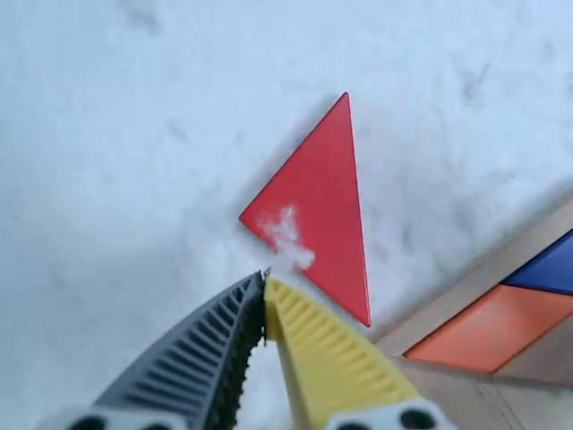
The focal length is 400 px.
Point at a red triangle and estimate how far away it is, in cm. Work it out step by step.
Location: (319, 216)
Opposite edges: (241, 221), (359, 209)
Size in pixels = √((359 - 241)² + (221 - 209)²) = 119 px
Real size ≈ 4.9 cm
Distance = focal length · real size / size in pixels = 400 · 4.9 / 119 = 16.5 cm
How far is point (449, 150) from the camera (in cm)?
17.5
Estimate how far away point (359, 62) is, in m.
0.176
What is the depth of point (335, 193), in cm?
16.7
